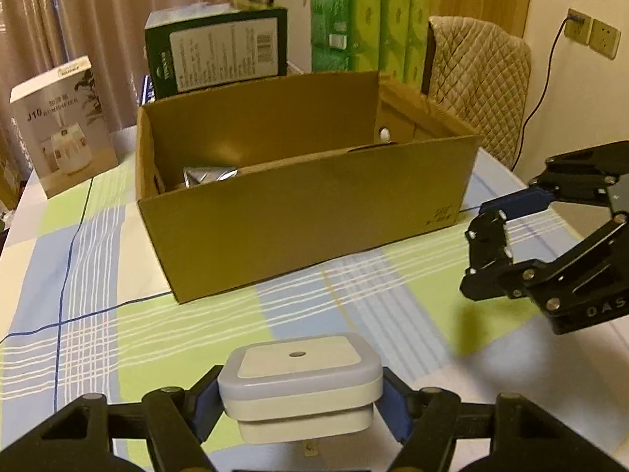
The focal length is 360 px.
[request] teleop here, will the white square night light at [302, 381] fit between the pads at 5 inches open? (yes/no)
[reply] Yes
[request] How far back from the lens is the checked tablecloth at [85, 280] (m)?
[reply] About 0.357 metres
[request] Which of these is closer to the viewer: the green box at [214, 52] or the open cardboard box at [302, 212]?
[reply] The open cardboard box
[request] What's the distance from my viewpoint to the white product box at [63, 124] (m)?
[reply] About 0.401 metres
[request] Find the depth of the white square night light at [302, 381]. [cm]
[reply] About 11.7 centimetres
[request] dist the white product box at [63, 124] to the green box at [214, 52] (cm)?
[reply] About 24.5 centimetres
